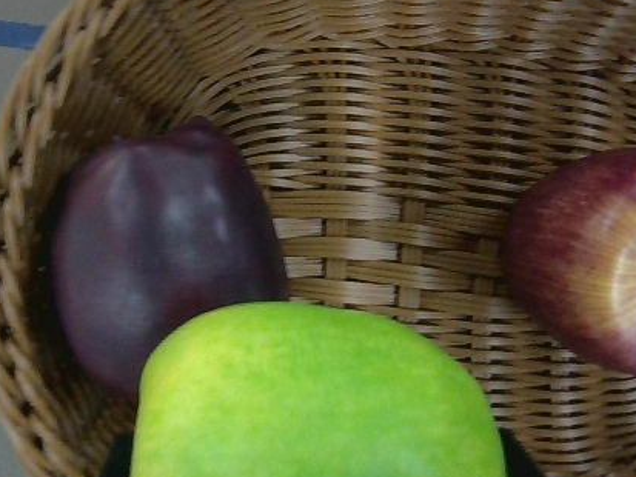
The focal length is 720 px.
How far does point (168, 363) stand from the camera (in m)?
0.150

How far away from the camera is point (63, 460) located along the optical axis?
21.5 centimetres

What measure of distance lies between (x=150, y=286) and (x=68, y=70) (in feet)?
0.227

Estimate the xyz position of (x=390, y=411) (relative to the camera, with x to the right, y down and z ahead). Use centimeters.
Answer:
(1.3, 3.2, 13.6)

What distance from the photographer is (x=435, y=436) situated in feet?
0.445

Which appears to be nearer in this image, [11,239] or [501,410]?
[11,239]

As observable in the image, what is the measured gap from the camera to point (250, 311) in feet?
0.520

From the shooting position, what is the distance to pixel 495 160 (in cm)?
29.2

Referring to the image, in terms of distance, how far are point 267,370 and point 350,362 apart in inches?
0.66

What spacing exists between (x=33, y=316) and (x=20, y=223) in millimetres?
29

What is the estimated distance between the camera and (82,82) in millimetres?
214

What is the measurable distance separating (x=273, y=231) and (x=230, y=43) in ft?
0.255

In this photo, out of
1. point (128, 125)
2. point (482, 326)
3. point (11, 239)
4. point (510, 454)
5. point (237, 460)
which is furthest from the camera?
point (482, 326)

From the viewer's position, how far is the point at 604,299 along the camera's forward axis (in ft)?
0.764

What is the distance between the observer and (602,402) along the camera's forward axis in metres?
0.306

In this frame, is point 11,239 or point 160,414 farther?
point 11,239

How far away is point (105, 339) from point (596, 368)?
20.0cm

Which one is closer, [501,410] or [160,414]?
[160,414]

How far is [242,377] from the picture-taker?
0.455ft

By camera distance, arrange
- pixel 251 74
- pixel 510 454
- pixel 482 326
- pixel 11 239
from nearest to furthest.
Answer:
1. pixel 510 454
2. pixel 11 239
3. pixel 251 74
4. pixel 482 326

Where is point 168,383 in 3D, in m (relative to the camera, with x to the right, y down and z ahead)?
(-0.030, 0.030, 0.145)

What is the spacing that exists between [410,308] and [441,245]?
2.8cm

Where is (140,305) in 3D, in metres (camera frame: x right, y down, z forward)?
(-0.052, 0.020, 0.208)
